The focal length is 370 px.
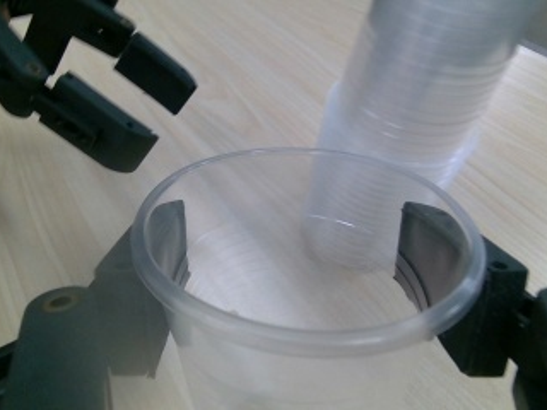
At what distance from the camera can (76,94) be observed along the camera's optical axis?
0.134 m

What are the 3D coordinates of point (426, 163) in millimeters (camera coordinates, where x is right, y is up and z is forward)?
(66, 18, 162)

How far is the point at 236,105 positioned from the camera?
0.319 meters

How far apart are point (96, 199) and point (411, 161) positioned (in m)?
0.196

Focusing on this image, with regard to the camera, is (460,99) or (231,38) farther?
(231,38)

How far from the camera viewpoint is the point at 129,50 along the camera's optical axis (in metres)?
0.186

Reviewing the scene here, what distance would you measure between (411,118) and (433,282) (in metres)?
0.071

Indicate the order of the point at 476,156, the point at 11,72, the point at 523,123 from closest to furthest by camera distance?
the point at 11,72
the point at 476,156
the point at 523,123

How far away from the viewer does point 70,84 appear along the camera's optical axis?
0.133m

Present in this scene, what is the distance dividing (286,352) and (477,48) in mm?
121

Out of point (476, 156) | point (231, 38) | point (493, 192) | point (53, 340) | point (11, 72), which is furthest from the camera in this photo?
point (231, 38)

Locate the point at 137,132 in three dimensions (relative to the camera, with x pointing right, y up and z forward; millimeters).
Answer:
(-52, 28, 141)

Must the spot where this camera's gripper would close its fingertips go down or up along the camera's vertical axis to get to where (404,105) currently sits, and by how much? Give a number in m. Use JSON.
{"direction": "up", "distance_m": 0.045}

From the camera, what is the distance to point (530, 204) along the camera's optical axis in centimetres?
27.6

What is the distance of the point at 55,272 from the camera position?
208 mm

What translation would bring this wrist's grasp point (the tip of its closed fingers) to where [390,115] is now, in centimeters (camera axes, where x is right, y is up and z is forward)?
(4.1, 4.2, 3.6)

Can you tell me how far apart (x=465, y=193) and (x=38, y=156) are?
1.029ft

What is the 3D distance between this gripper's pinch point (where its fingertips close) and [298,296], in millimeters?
110

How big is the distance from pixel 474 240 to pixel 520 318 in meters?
0.018

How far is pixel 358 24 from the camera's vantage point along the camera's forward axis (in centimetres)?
43.4

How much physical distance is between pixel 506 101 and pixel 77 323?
1.340 ft

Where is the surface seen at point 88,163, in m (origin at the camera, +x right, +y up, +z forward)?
(-0.134, 0.030, 0.263)

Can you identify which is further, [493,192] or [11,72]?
[493,192]

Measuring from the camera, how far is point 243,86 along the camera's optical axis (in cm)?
33.8

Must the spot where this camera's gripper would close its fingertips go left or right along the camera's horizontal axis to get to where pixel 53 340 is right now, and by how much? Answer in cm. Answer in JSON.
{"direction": "left", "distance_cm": 3.9}

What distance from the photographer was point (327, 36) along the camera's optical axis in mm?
409

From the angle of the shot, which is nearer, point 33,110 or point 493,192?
point 33,110
